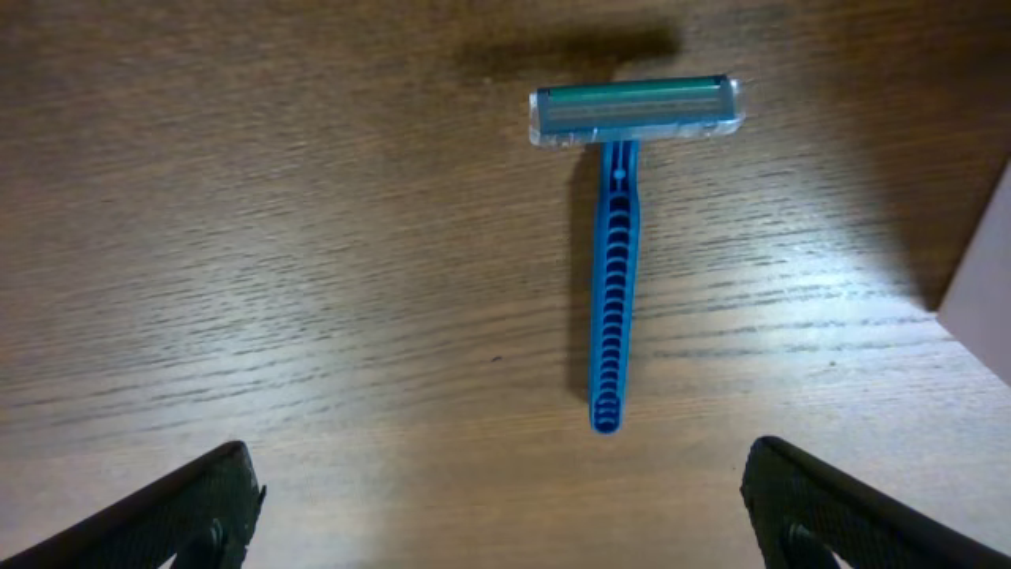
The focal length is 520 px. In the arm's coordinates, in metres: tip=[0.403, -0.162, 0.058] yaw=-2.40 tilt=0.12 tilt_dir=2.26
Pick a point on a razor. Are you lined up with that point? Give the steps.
Razor: pixel (616, 116)
Going straight down, the gripper lands at: (505, 279)
Offset right in the image ≈ 0.023 m
Offset up in the image ≈ 0.051 m
Image right, in the arm's axes = (cos(yaw), sin(yaw)) = (cos(-2.40), sin(-2.40)) = (-0.737, -0.675)
Image up, in the arm's axes = (-sin(yaw), cos(yaw)) = (0.675, -0.737)
Move = offset right × image right + offset up × image up = 0.023 × (-0.737, -0.675) + 0.051 × (0.675, -0.737) = (0.017, -0.053) m
New position = tip + move = (0.403, -0.162) + (0.017, -0.053) = (0.420, -0.215) m
Length of the move = √(0.017² + (-0.053)²) = 0.056 m
Lined up (within 0.02 m)? 0.056 ≥ 0.02, so no
